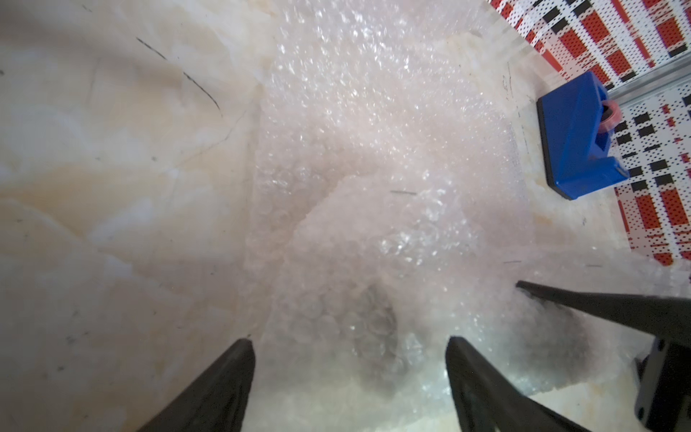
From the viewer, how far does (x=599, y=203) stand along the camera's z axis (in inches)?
16.96

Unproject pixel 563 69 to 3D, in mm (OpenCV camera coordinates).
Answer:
(468, -295, 526)

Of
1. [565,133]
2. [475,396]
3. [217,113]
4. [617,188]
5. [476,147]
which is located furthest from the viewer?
[617,188]

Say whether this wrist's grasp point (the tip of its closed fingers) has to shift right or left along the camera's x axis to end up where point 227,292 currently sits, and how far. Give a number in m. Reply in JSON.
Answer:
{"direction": "left", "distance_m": 0.059}

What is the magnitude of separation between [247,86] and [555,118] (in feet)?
1.38

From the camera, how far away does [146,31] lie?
12.4cm

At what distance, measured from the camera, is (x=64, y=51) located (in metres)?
0.11

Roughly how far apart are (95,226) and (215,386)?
0.08 metres

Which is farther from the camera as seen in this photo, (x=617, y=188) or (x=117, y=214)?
(x=617, y=188)

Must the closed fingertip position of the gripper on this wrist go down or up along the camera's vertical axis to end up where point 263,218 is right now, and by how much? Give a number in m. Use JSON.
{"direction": "up", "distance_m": 0.048}

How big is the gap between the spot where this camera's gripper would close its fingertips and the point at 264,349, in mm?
49

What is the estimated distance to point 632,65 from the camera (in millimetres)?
510

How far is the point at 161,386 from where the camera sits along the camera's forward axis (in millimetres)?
98

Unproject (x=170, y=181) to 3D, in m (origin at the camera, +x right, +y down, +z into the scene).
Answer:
(-0.085, -0.014, 0.115)

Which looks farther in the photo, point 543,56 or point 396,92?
point 543,56

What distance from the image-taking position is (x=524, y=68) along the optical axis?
15.61 inches

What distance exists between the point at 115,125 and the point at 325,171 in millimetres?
103

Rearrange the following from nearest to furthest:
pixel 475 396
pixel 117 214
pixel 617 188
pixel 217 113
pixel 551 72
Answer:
pixel 475 396 < pixel 117 214 < pixel 217 113 < pixel 551 72 < pixel 617 188

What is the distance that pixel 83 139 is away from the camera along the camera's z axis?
0.10 m

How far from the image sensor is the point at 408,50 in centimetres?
23.5

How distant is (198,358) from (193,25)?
0.16 meters

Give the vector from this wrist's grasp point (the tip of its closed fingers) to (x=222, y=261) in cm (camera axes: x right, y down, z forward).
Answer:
(-6.2, -2.8, 2.4)

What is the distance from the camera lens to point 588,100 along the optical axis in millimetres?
327

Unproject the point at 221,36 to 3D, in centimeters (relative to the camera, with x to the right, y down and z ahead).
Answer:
(-7.6, -9.9, 14.4)

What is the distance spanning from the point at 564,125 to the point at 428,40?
0.24 m

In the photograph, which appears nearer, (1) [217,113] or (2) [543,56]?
(1) [217,113]

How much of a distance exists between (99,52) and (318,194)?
120 millimetres
